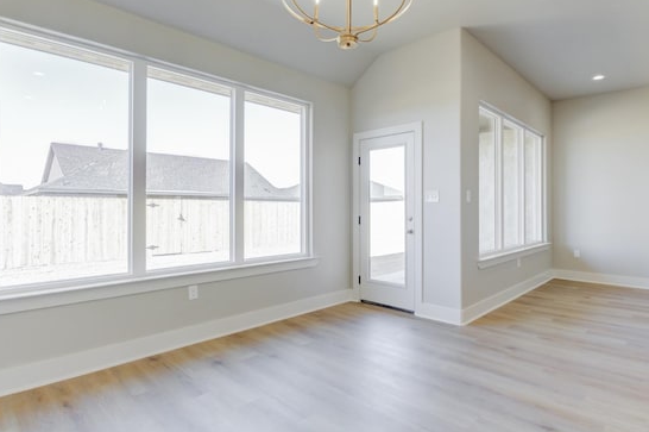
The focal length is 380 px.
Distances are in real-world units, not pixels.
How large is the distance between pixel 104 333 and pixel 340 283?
2.68 metres

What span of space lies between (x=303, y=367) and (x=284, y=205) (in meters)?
1.96

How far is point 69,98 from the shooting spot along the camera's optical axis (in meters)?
2.97

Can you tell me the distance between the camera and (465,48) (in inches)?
151

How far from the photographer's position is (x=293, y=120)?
176 inches

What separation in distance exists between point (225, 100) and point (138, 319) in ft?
7.18

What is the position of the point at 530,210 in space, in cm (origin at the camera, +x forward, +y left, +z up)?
(593, -336, 10)

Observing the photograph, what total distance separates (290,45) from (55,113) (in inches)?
88.3

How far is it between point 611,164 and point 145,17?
6667mm

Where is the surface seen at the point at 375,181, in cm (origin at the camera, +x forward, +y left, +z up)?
(473, -65, 44)

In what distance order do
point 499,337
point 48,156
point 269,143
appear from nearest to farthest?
point 48,156 → point 499,337 → point 269,143

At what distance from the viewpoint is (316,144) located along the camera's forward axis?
15.1ft

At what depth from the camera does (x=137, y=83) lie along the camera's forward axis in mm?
3235

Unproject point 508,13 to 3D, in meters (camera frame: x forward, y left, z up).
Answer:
(3.48, -1.79, 1.97)

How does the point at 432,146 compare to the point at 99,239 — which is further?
the point at 432,146

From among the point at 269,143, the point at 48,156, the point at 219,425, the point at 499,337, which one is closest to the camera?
the point at 219,425

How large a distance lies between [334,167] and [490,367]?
287 centimetres

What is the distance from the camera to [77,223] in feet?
9.89

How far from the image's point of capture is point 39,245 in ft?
9.38

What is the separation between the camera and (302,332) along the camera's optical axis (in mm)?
3738

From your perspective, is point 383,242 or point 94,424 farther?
point 383,242

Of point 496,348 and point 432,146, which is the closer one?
point 496,348

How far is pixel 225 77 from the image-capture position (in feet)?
12.2
